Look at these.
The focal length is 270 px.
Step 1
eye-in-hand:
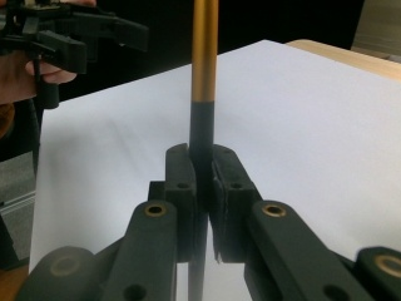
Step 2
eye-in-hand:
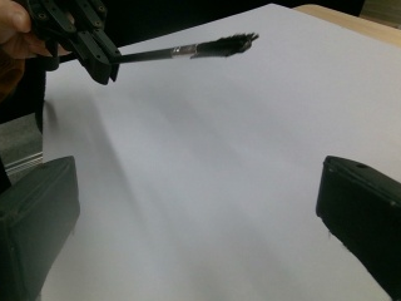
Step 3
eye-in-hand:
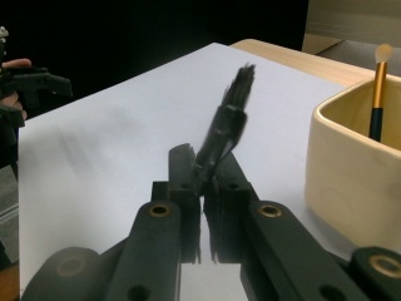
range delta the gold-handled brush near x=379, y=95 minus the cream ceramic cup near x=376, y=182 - 4.2 centimeters
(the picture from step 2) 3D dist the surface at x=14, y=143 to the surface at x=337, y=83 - 154.5 centimeters
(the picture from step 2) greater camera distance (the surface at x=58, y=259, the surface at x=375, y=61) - The surface at x=375, y=61
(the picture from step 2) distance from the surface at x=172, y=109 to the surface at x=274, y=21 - 30.8 centimeters
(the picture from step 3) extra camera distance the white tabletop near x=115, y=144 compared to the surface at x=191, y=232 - 34.0 centimeters
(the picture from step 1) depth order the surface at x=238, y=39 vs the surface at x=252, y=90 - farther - The surface at x=238, y=39
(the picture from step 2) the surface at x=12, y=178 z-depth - 117.4 centimeters
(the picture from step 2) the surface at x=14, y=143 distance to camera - 136.5 centimeters
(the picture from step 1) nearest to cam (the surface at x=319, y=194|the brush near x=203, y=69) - The brush near x=203, y=69
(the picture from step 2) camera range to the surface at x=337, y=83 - 35.8 centimeters
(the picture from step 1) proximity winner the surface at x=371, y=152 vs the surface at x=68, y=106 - The surface at x=371, y=152
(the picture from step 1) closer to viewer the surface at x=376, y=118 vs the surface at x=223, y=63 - The surface at x=376, y=118
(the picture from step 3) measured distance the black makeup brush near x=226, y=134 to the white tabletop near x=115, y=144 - 37.5 centimeters
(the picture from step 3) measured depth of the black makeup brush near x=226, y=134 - 7.3 centimeters
